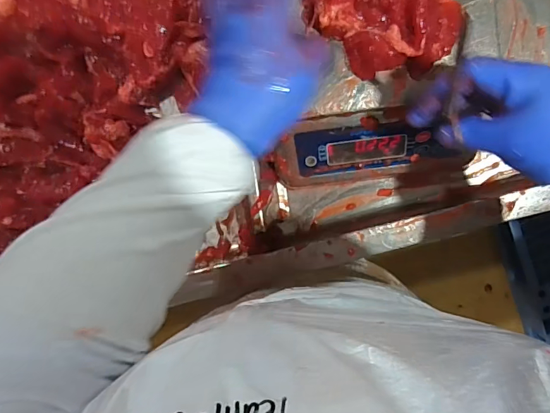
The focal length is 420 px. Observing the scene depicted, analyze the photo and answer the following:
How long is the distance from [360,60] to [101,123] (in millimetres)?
309

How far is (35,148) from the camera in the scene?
0.518 m

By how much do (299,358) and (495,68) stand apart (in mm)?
245

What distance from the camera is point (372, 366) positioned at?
20.4 cm

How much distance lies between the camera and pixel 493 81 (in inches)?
11.47

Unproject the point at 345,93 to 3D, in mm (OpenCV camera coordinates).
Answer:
(67, -105, 383)

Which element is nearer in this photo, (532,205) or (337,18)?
(337,18)

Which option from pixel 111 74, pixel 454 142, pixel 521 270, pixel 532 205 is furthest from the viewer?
pixel 521 270

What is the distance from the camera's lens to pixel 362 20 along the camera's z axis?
1.174 ft

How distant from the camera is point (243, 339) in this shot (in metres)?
0.230

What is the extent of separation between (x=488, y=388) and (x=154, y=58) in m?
0.454

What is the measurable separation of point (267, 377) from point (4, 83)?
457 mm

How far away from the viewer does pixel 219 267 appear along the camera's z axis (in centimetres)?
49.7

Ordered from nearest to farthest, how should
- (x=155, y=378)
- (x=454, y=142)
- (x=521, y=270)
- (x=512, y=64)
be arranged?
(x=155, y=378) < (x=512, y=64) < (x=454, y=142) < (x=521, y=270)

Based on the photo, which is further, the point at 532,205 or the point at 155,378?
the point at 532,205

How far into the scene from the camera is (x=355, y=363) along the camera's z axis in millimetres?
206

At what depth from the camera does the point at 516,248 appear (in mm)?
1069

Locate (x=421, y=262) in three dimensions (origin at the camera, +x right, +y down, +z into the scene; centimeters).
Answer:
(48.0, 18.2, 132.1)

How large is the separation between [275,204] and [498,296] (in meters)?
1.027

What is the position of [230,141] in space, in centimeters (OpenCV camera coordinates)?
(-2.9, -4.5, 30.0)

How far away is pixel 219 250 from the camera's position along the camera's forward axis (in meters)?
0.533

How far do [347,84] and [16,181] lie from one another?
0.386 meters

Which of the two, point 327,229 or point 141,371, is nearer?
point 141,371
